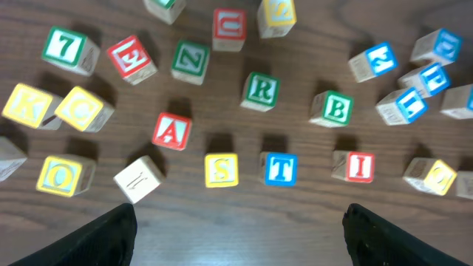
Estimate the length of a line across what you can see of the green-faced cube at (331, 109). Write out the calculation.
Actual size: about 3.9 cm
Edges: (312, 105), (350, 113)
Apparent size = sqrt((350 - 312)^2 + (113 - 105)^2) = 39 px
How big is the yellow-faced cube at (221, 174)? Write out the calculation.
Actual size: about 3.1 cm
Edges: (221, 154), (222, 187)
Apparent size = sqrt((222 - 221)^2 + (187 - 154)^2) = 33 px
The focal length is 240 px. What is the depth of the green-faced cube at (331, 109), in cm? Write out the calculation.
Depth = focal length * actual size / apparent size = 240 * 3.9 / 39 = 24.0 cm
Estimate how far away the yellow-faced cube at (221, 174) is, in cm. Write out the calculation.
Depth = focal length * actual size / apparent size = 240 * 3.1 / 33 = 22.5 cm
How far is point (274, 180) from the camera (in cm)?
23.1
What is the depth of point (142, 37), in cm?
24.7
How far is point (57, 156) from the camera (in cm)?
20.7
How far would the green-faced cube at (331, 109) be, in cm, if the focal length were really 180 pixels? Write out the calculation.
Depth = focal length * actual size / apparent size = 180 * 3.9 / 39 = 18.0 cm
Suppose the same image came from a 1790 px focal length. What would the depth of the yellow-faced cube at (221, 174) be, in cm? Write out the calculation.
Depth = focal length * actual size / apparent size = 1790 * 3.1 / 33 = 168.2 cm
